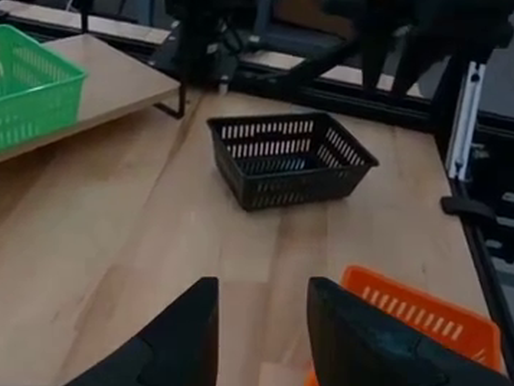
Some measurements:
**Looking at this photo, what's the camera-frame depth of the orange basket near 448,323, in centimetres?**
34.5cm

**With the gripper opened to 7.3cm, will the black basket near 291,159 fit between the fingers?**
no

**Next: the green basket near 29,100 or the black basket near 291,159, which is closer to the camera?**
the green basket

